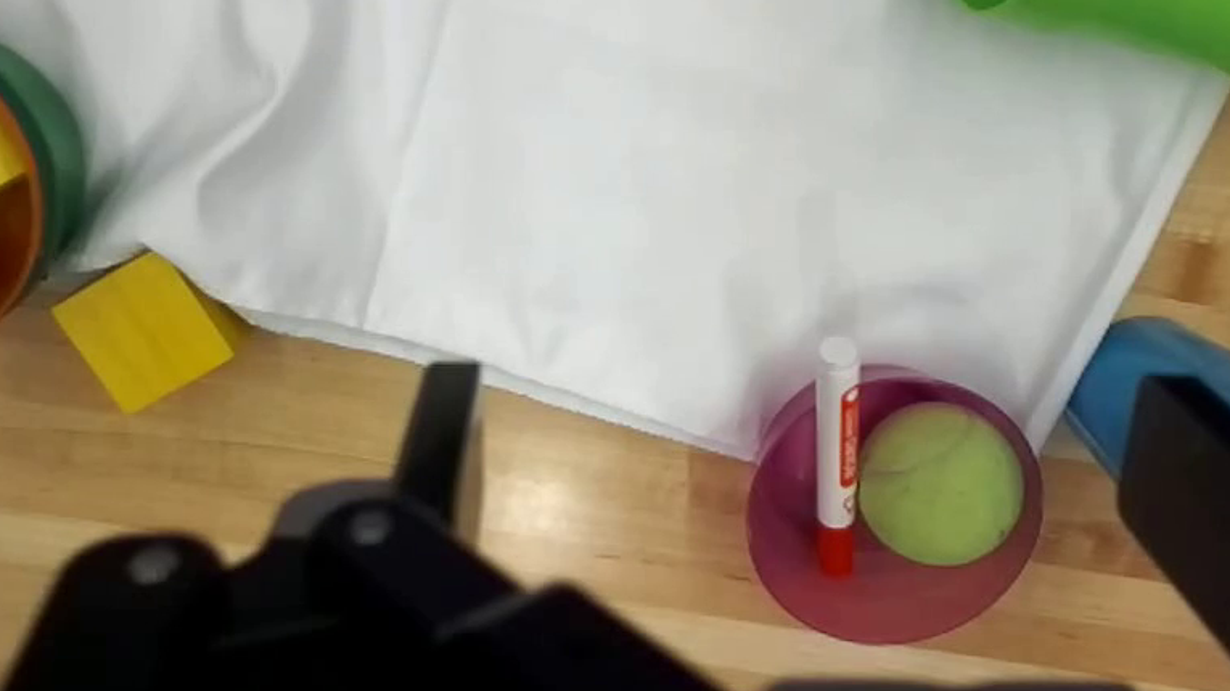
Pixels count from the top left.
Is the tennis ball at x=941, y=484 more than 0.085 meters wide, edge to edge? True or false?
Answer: false
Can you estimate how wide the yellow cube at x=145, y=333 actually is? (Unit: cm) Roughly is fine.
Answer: Roughly 5 centimeters.
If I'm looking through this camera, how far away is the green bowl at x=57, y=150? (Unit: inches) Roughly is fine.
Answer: It's 17 inches away.
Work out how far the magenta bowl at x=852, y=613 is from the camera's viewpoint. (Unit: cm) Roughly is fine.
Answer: That's 50 centimeters.
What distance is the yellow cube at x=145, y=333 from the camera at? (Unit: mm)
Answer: Maybe 454 millimeters.
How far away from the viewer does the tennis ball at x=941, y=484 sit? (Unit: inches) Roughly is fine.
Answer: That's 18 inches.
